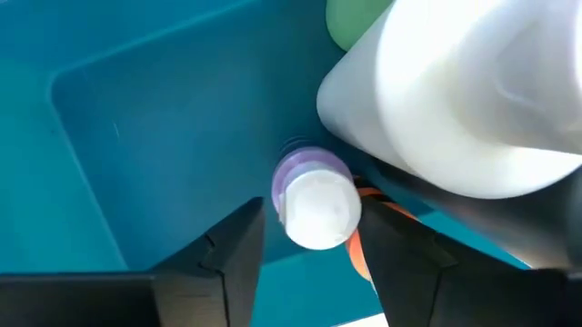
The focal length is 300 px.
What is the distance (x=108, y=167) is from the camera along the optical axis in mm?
195

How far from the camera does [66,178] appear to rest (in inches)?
7.23

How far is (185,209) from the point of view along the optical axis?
199mm

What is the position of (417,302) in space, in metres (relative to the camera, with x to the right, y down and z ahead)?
(0.030, 0.032, 0.068)

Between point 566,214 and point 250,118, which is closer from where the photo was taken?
point 566,214

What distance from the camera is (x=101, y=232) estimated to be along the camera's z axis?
0.644 feet

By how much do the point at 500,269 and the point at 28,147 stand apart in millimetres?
220

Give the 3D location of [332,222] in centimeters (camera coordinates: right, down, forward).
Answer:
(1.4, 1.9, 9.4)

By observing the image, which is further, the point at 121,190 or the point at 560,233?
the point at 121,190

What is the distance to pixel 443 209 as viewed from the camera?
12.1 cm

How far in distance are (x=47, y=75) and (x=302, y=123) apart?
0.523 ft

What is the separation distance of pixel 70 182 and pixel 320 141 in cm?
16.1

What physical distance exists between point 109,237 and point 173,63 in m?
0.125

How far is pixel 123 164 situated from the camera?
0.638 ft

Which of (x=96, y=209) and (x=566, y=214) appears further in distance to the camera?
(x=96, y=209)

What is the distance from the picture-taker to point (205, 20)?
0.587 ft

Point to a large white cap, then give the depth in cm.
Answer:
(473, 100), 4.7 cm

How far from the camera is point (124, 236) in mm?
202
